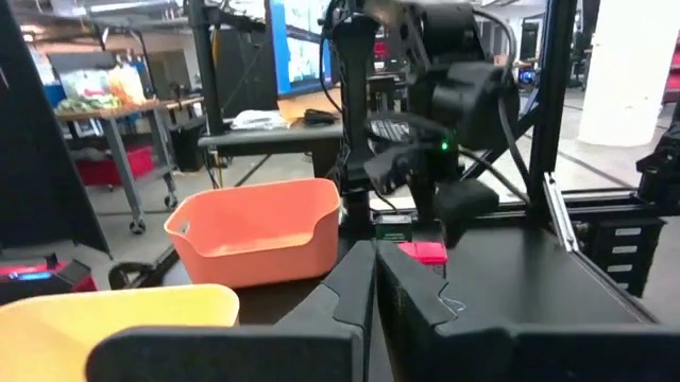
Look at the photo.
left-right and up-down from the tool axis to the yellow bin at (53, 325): 13.1 in left / 8.3 in down.
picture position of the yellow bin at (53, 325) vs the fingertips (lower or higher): Lower.
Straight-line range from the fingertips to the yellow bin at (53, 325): 17.5 in.
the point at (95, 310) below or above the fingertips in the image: Below.
